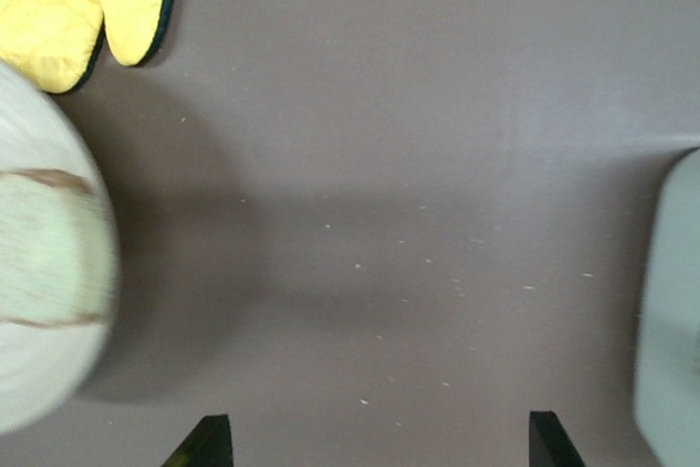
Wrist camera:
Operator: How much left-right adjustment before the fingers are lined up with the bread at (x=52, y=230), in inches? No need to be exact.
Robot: left by 12
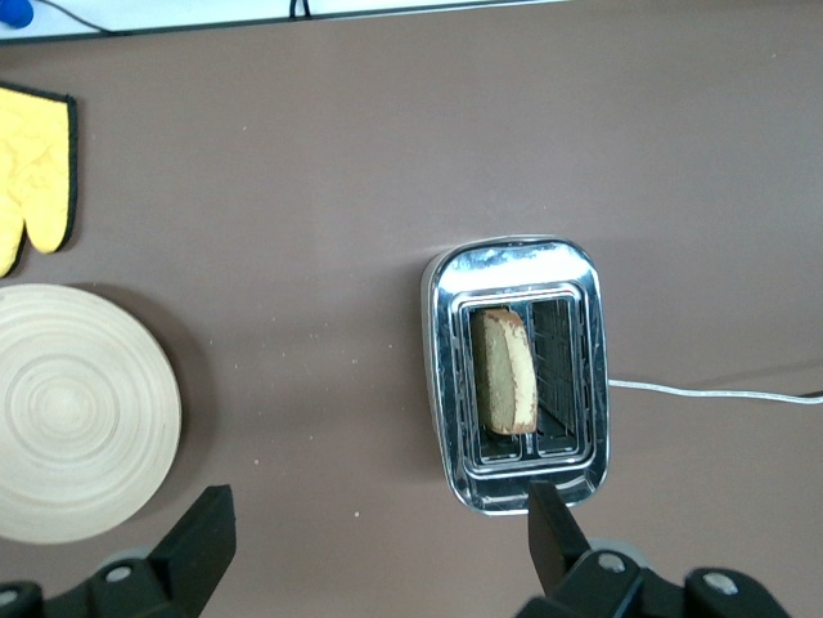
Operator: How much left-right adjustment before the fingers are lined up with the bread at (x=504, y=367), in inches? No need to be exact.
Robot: right by 3
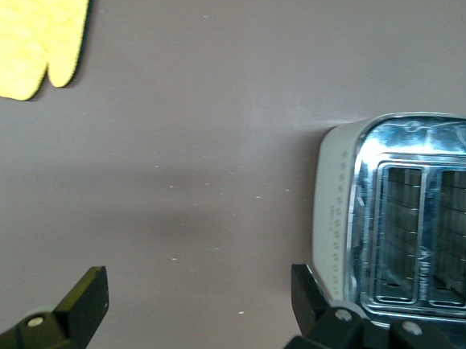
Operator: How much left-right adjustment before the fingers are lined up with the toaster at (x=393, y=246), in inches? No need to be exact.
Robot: right by 8
